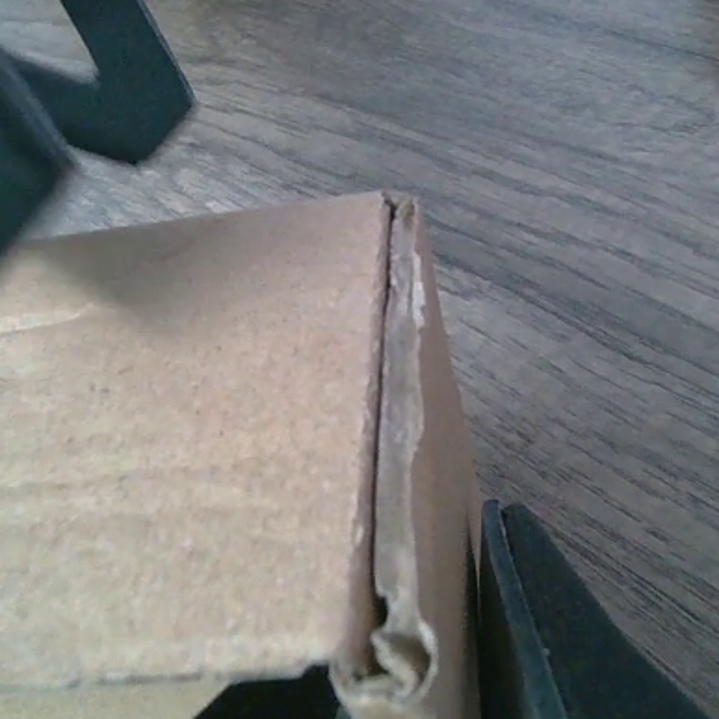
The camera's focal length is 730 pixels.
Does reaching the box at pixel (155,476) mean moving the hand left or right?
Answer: left
